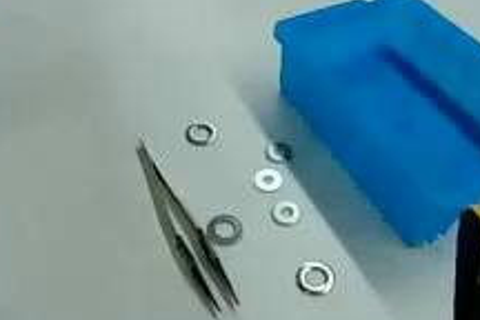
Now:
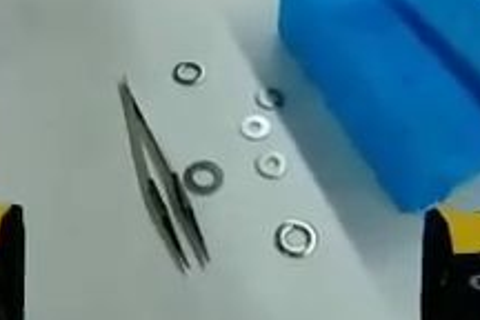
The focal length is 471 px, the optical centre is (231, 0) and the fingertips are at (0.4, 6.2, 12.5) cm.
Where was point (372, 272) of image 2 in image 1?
[386, 303]
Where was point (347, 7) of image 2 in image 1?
[344, 62]
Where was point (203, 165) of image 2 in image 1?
[223, 218]
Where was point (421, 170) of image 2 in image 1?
[423, 207]
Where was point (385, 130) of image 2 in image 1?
[387, 173]
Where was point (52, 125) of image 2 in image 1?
[73, 187]
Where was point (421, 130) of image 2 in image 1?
[420, 171]
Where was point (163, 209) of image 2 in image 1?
[191, 261]
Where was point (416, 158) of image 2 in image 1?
[418, 197]
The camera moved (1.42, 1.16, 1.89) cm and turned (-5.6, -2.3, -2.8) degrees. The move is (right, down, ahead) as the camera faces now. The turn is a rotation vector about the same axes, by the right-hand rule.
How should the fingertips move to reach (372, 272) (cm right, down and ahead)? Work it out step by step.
Same point in image 1: (386, 303)
Lens distortion: too large to triangulate
Depth by eye ≈ 18.1 cm
Right of the camera ≈ 6.4 cm
Down from the camera ≈ 12.3 cm
Offset = (right, down, depth) − fingertips = (6.4, 12.3, 18.1) − (0.4, 6.2, 12.5) = (6.0, 6.1, 5.6) cm
Is that point where the fingertips would close? no
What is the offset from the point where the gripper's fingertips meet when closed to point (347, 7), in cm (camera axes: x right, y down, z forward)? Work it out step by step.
Same point in image 1: (344, 62)
Lens distortion: too large to triangulate
Depth by eye ≈ 32.6 cm
Right of the camera ≈ 8.2 cm
Down from the camera ≈ 0.5 cm
Offset = (right, down, depth) − fingertips = (8.2, 0.5, 32.6) − (0.4, 6.2, 12.5) = (7.8, -5.7, 20.1) cm
Is that point where the fingertips would close? no
